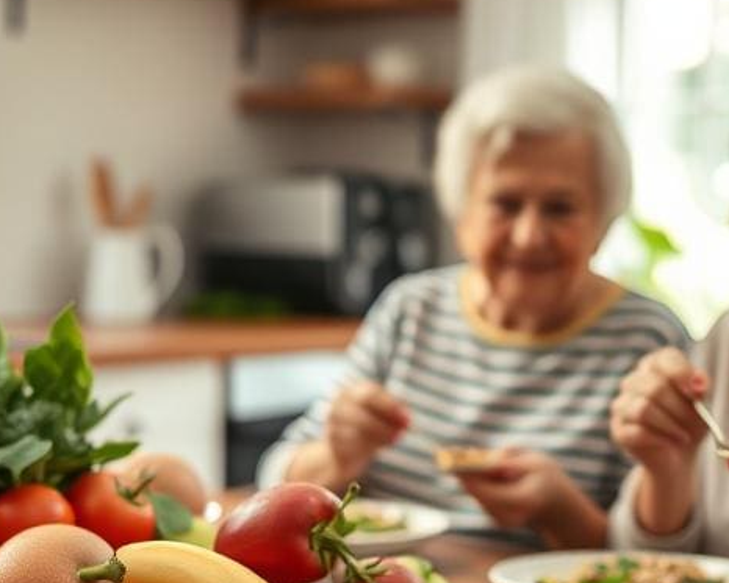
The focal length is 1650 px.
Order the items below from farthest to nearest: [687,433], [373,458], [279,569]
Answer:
[373,458] → [687,433] → [279,569]

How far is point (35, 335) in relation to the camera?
348 cm

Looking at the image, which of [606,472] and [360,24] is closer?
[606,472]

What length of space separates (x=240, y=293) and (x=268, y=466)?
6.43ft

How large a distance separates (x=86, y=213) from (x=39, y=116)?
0.93 ft

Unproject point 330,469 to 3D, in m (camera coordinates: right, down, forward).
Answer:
(-0.04, 0.23, 2.14)

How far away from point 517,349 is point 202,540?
3.71 feet

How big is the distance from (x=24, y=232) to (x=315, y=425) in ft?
6.06

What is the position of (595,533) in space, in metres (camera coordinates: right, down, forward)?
(0.28, 0.30, 2.02)

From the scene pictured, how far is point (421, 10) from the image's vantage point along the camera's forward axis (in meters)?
4.41

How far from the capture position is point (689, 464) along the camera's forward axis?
1.86m

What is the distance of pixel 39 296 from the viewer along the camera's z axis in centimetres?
404

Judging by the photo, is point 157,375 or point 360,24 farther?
point 360,24

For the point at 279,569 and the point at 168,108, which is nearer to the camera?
the point at 279,569

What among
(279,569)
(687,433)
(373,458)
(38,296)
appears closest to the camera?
(279,569)

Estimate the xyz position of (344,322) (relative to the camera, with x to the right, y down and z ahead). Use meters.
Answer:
(-0.05, 0.08, 4.03)

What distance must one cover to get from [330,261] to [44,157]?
0.74m

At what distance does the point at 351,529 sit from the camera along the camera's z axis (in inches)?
44.1

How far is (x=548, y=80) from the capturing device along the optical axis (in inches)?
95.0

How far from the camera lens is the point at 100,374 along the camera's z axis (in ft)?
10.8

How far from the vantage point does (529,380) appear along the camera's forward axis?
7.77 ft

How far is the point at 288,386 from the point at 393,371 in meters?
1.30

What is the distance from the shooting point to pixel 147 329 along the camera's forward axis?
3888mm
